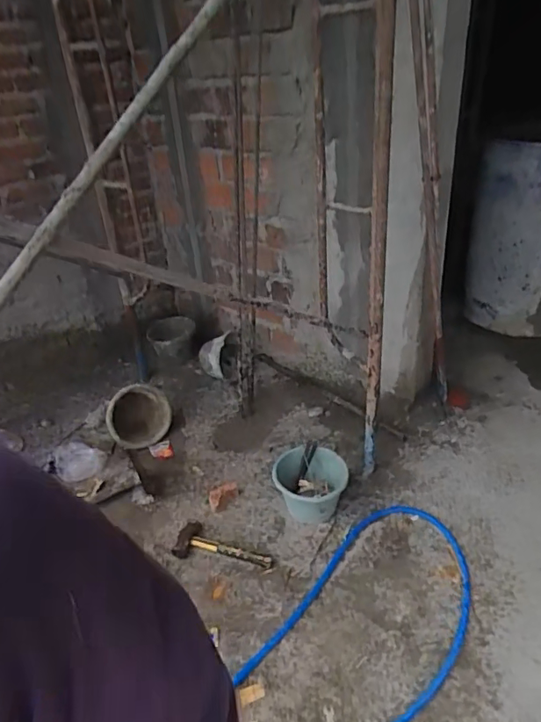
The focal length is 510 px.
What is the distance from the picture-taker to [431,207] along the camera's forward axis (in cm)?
158.9

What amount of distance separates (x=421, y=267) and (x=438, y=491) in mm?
778

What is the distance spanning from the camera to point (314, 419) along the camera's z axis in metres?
2.129

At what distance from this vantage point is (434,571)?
150.2cm

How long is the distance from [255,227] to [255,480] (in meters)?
1.098

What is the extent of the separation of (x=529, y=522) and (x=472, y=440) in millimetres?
400

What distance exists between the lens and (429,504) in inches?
67.37

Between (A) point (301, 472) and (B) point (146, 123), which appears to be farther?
(B) point (146, 123)

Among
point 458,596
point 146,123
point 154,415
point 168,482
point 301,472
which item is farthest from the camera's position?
point 146,123

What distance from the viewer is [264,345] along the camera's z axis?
2456mm

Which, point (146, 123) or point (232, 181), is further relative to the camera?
point (146, 123)

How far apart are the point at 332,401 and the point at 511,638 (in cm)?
105.2

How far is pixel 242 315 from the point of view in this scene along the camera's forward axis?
231.2cm

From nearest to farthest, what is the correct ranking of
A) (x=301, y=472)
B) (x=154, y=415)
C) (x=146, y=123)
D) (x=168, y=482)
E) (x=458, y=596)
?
(x=458, y=596)
(x=301, y=472)
(x=168, y=482)
(x=154, y=415)
(x=146, y=123)

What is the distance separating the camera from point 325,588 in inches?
57.86

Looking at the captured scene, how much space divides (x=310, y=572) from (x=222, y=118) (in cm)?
171.4

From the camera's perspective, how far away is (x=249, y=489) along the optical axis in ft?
5.875

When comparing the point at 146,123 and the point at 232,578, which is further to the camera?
the point at 146,123

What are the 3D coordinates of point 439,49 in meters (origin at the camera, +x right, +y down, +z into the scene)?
(0.468, -0.861, 1.408)

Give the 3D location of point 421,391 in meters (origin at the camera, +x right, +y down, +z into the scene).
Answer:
(0.619, 0.124, 2.081)

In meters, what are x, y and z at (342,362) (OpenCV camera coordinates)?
(0.310, 0.006, 2.205)

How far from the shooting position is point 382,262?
4.741 feet

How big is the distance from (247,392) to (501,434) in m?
1.040
